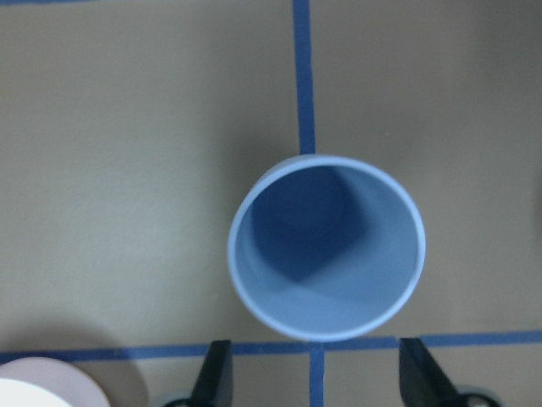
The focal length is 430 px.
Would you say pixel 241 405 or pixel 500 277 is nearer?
pixel 500 277

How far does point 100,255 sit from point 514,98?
0.324 meters

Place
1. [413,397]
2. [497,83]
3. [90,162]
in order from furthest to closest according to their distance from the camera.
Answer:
[90,162]
[497,83]
[413,397]

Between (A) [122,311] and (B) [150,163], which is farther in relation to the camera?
(A) [122,311]

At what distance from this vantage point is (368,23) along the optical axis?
11.35 inches

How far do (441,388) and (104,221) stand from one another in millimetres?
274

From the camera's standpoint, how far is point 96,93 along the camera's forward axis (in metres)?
0.307

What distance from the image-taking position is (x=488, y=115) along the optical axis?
0.298 meters

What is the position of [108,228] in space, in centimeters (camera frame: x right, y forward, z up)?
(-12.3, 32.7, -1.9)

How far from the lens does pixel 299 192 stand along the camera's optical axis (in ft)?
1.001

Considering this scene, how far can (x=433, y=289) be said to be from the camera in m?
0.329

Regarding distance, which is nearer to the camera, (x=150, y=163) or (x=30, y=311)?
(x=150, y=163)

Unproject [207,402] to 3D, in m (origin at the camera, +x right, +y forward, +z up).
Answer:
(-0.017, 0.114, -0.053)

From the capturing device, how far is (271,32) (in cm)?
29.3

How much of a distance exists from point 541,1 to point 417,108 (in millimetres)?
104

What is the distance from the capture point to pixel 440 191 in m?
0.312

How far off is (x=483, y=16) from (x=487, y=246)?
0.163m

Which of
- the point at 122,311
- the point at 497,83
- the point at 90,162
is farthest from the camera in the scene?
the point at 122,311

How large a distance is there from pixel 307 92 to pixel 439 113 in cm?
9.5

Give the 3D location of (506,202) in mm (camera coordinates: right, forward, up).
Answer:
(174, 312, 1)

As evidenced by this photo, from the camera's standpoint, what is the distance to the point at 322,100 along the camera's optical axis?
30.0cm

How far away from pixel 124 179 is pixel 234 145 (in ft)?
0.281

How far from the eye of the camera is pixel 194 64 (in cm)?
30.0
